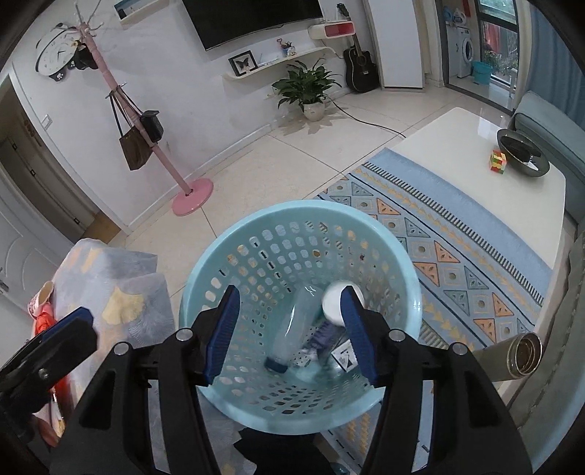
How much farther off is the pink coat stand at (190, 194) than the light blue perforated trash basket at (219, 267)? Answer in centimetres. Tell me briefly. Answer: The gap is 125.4 centimetres.
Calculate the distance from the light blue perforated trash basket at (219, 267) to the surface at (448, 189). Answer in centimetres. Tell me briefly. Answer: It comes to 61.7 centimetres.
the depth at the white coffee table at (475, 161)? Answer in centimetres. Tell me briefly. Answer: The white coffee table at (475, 161) sits about 54.6 centimetres away.
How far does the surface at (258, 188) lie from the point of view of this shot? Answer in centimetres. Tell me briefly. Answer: 138.3 centimetres.
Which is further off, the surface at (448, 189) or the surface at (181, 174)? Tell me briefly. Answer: That's the surface at (181, 174).
